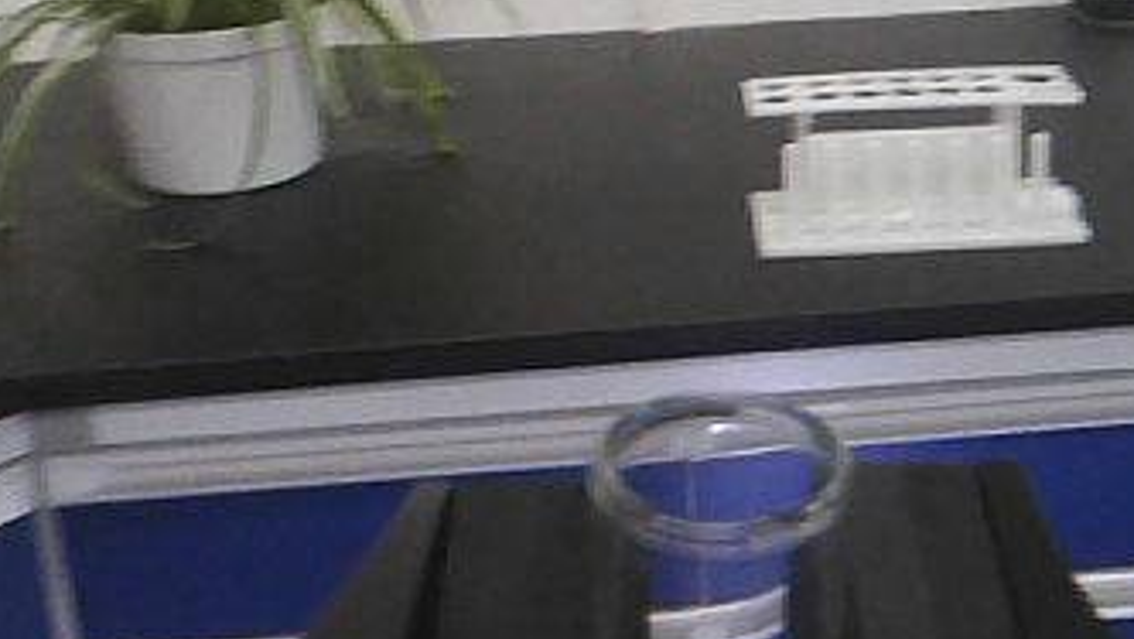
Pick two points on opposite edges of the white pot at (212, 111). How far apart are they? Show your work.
True size ≈ 12.3 cm
Edge pixels: (207, 33), (218, 194)
Size in pixels = √((218 - 207)² + (194 - 33)²) = 161 px
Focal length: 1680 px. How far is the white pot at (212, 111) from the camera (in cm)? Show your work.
Depth = focal length · true size / size in pixels = 1680 · 12.3 / 161 = 128.3 cm
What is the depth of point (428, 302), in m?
1.038
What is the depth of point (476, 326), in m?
1.002
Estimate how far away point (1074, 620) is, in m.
0.095
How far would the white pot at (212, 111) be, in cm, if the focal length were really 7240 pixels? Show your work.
Depth = focal length · true size / size in pixels = 7240 · 12.3 / 161 = 553.1 cm
